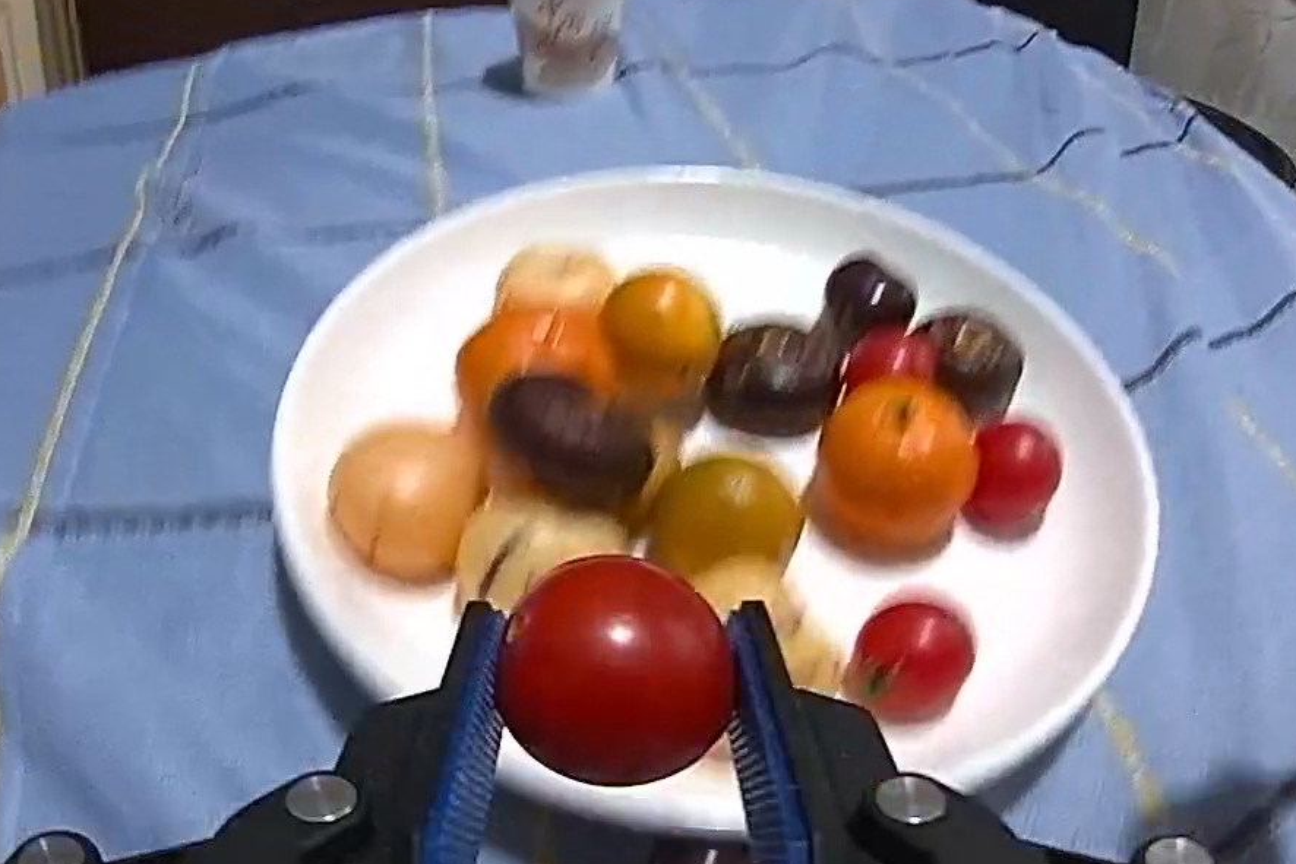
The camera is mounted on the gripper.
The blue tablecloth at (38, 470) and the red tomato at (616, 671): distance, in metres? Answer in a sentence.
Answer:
The 3D distance between the blue tablecloth at (38, 470) and the red tomato at (616, 671) comes to 0.260 metres.
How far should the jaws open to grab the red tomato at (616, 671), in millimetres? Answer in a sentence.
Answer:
In reality, the red tomato at (616, 671) is 29 millimetres wide.
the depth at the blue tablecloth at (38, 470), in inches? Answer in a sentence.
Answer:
The blue tablecloth at (38, 470) has a depth from the camera of 10.5 inches.
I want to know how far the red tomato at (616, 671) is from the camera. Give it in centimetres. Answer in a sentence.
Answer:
The red tomato at (616, 671) lies at roughly 10.2 centimetres from the camera.
